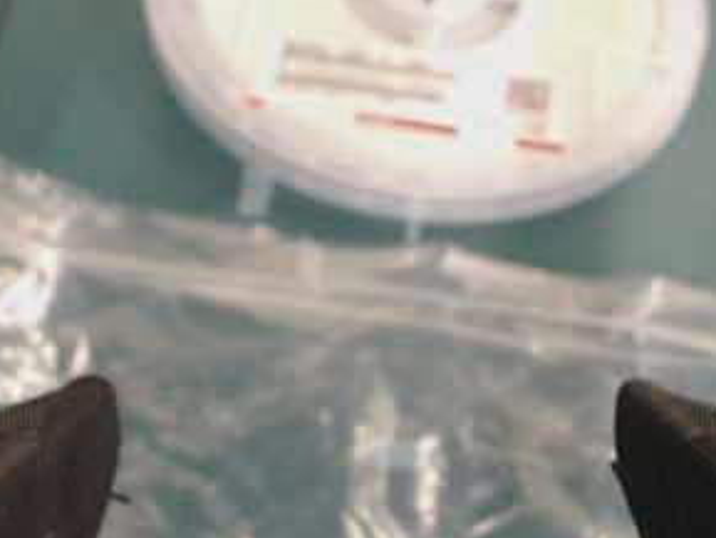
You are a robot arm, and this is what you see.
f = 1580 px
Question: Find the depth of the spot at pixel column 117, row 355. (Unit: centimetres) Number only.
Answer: 41.4

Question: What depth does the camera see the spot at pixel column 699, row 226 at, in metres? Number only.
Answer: 0.463

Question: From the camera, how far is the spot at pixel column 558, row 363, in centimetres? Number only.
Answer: 42.7

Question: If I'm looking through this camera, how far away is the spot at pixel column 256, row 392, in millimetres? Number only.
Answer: 413

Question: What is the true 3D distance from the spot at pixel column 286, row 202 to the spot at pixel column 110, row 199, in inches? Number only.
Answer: 1.9

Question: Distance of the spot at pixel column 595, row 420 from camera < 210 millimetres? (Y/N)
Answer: N

